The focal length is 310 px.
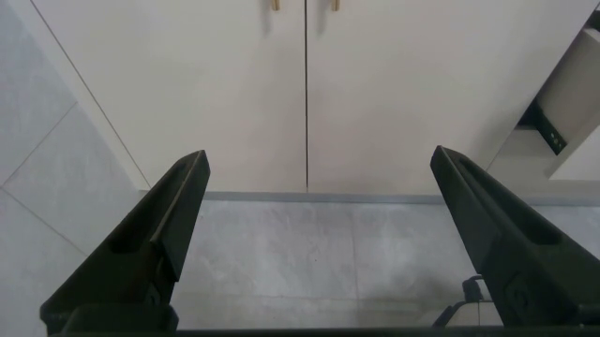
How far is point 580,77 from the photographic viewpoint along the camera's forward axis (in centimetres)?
45.4

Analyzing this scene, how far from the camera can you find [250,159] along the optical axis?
0.670 meters

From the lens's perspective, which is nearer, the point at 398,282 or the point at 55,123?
the point at 55,123

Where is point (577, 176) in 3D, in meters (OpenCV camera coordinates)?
(0.454, 0.008, 0.486)

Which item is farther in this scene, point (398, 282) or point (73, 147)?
point (398, 282)

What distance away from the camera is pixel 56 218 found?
52.5cm

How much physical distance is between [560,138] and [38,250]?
0.875 metres

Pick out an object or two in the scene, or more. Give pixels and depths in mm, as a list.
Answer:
- cabinet doors [394, 84]: 521 mm

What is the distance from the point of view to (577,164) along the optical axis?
0.470 metres

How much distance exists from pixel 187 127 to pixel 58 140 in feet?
0.705

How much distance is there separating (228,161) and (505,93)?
55.2 cm

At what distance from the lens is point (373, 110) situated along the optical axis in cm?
56.5

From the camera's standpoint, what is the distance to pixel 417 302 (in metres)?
0.671

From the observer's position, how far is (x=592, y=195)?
77.1 cm

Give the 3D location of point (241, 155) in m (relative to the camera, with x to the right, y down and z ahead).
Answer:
(-0.123, -0.034, 0.663)

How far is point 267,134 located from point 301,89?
4.94 inches

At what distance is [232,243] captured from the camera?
76.3cm

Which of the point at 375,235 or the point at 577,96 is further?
the point at 375,235
